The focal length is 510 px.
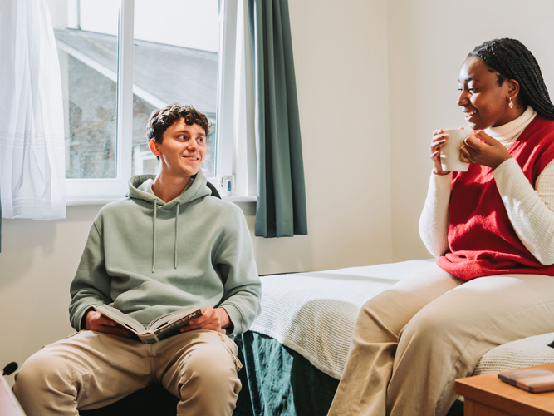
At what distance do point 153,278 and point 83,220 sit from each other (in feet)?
3.23

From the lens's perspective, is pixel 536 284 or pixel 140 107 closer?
pixel 536 284

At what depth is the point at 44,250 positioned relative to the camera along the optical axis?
214cm

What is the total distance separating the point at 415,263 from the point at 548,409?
1.65 metres

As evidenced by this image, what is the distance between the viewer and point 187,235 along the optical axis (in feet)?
4.83

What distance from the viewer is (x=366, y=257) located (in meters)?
3.11

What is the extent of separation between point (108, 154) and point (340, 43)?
58.7 inches

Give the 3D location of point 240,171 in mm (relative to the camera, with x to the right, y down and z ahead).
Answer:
(-194, -191, 2715)

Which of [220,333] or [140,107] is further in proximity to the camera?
[140,107]

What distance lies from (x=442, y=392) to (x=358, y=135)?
7.23 feet

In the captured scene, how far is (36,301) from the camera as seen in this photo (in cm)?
213

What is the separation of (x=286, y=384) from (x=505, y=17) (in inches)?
79.8

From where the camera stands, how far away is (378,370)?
43.7 inches

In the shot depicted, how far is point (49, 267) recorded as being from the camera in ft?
7.07

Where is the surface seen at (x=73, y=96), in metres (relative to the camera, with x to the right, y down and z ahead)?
(-0.93, -0.51, 2.34)

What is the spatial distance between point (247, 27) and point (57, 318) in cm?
169

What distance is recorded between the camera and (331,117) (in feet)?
9.80

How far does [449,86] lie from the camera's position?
2.78 meters

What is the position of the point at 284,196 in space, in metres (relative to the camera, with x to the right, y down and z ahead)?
(0.04, -0.06, 2.63)

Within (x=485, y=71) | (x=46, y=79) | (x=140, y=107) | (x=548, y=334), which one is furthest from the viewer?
(x=140, y=107)

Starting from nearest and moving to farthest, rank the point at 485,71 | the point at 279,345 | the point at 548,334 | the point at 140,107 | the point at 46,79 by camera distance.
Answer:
the point at 548,334 → the point at 485,71 → the point at 279,345 → the point at 46,79 → the point at 140,107

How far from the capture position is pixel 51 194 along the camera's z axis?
6.76 ft

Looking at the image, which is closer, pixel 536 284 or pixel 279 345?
pixel 536 284
